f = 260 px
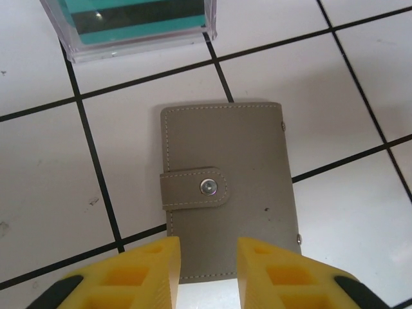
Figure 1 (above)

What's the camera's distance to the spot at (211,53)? It's about 18.7 centimetres away.
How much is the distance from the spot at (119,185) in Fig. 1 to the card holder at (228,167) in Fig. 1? Close to 7.1 centimetres.
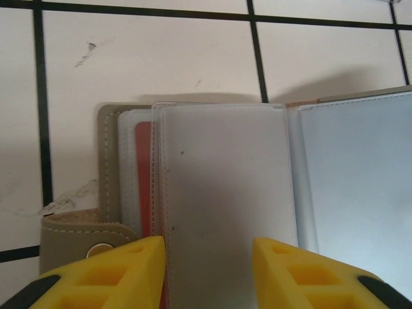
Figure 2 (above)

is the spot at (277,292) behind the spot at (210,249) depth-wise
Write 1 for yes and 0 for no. 0
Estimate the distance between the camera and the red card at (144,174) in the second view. It's roughly 9.6 centimetres from the lens.
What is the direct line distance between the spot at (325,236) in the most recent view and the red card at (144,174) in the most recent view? Close to 8.5 centimetres.
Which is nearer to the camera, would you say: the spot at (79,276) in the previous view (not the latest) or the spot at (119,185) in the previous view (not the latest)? The spot at (79,276) in the previous view (not the latest) is in front.
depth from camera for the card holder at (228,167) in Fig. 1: The depth is 16.3 centimetres.
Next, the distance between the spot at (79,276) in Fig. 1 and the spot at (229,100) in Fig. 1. Somewhere around 14.5 centimetres.
